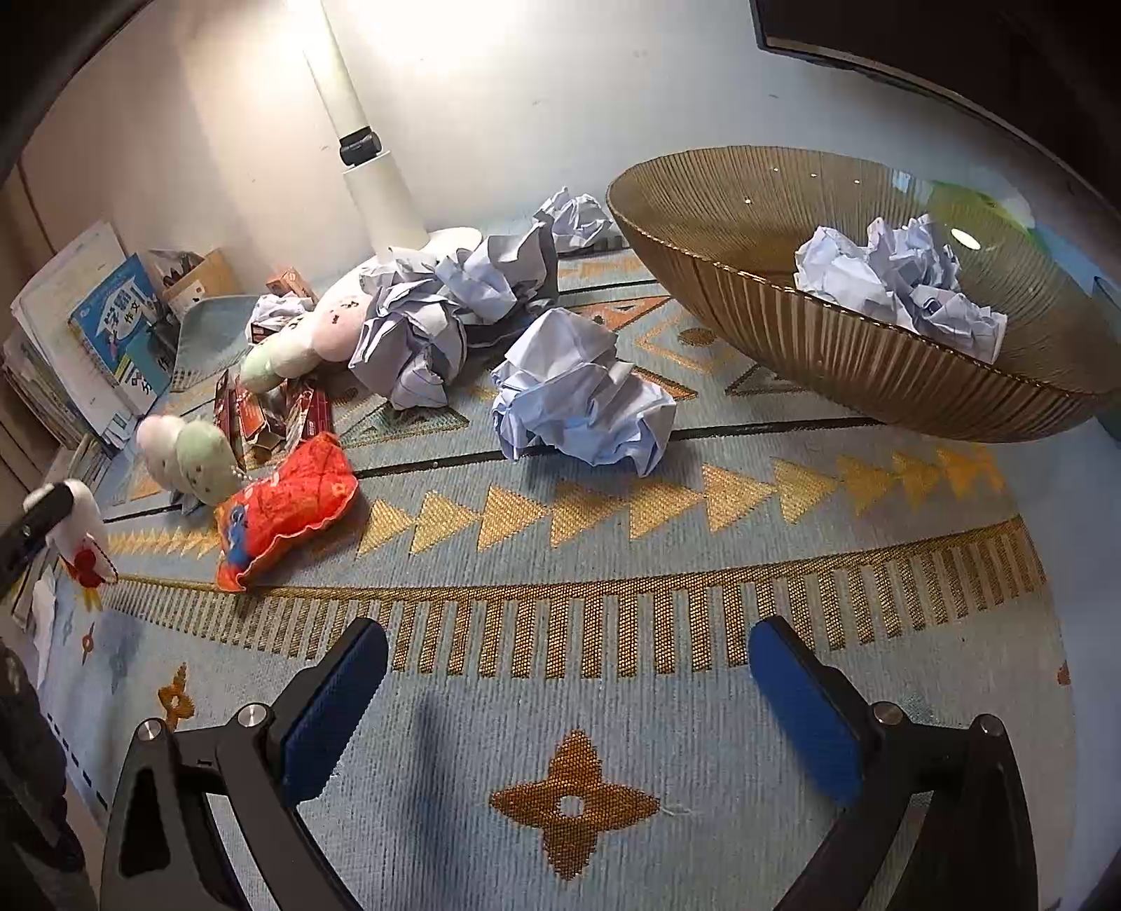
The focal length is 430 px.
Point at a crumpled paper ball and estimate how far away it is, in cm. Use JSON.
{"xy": [581, 393], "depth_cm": 13.3}
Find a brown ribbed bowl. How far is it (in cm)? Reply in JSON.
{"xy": [805, 330], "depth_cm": 9.3}
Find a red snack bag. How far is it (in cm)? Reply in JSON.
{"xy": [288, 505], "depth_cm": 15.6}
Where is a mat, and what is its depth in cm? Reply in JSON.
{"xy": [630, 561], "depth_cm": 13.6}
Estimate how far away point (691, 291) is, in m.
0.122
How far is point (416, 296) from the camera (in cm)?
18.1
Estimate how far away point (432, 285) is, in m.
0.187
